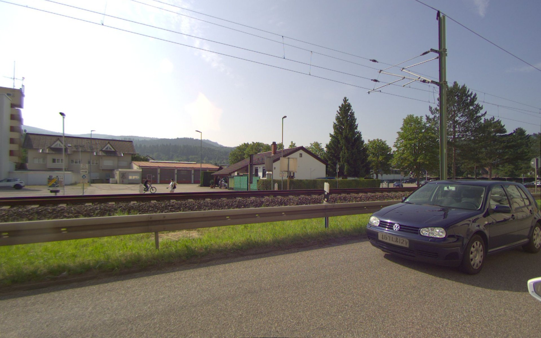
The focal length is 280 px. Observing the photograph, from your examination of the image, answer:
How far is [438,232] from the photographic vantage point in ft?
16.6

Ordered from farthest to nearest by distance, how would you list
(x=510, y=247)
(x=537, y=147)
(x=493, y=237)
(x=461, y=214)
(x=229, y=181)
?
(x=537, y=147) > (x=229, y=181) > (x=510, y=247) > (x=461, y=214) > (x=493, y=237)

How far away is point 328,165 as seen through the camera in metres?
42.2

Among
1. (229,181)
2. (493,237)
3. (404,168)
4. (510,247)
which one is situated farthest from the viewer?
(404,168)

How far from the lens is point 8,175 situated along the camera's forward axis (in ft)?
159

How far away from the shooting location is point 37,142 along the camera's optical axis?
6525 cm

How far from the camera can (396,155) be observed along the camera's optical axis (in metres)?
47.8

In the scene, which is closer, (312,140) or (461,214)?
(461,214)

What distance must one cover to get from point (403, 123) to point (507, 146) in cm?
2434

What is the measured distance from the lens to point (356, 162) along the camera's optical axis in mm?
40834

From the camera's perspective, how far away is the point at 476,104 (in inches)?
1682

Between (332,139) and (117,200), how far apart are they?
121 ft

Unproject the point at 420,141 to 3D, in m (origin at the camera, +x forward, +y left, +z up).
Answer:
(44.43, -23.68, 4.50)

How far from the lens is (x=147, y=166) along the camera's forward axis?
67.1 m

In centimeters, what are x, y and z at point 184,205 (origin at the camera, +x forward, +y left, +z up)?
(913, 291, -108)

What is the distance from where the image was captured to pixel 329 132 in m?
44.4

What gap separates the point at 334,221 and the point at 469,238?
10.6 feet

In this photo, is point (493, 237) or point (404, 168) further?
point (404, 168)

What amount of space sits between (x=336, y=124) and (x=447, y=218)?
40156 millimetres

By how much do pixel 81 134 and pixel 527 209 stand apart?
293ft

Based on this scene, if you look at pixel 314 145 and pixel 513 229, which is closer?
pixel 513 229

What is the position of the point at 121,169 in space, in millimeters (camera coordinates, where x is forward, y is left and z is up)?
(62228, 33918, 236)

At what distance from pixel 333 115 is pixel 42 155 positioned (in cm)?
6802
